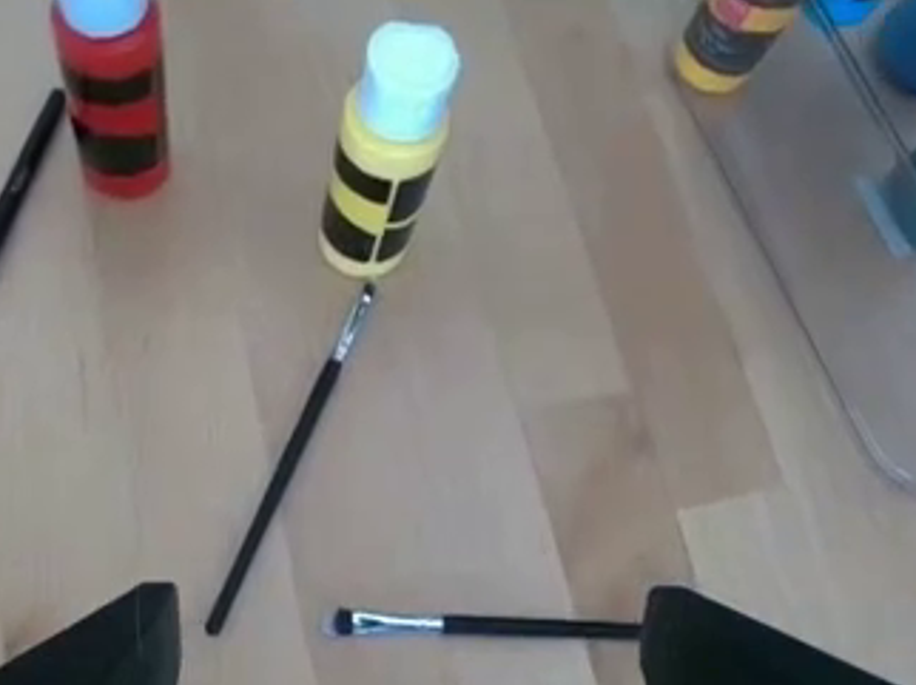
If a banner gradually covered the image from the bottom up, which of the yellow-striped bottle at (391, 135) or the red bottle at (106, 15) would be hidden first?
Answer: the yellow-striped bottle
Would it be a mistake to describe the yellow-striped bottle at (391, 135) as being to the left of the red bottle at (106, 15) in this photo?
Answer: yes
Which way should a virtual pan shift the view, left or right, so that the red bottle at (106, 15) drifts toward the edge?
Answer: right
